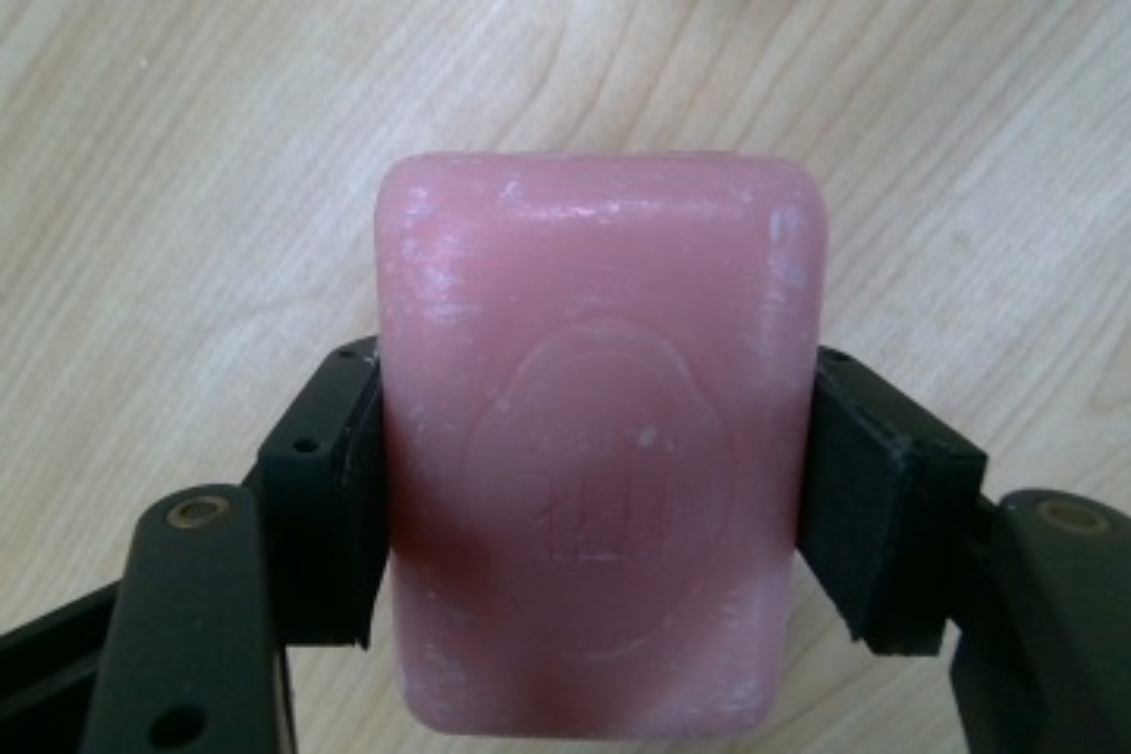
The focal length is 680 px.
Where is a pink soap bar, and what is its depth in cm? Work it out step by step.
Pixel: (601, 281)
Edges: (387, 446), (802, 446)
Size in the image = 802 - 387 = 415 px
True size ≈ 4.7 cm
Distance from the camera = focal length × true size / size in the image = 680 × 4.7 / 415 = 7.7 cm
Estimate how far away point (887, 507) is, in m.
0.066
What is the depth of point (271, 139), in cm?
13.0
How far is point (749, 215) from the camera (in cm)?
7.0
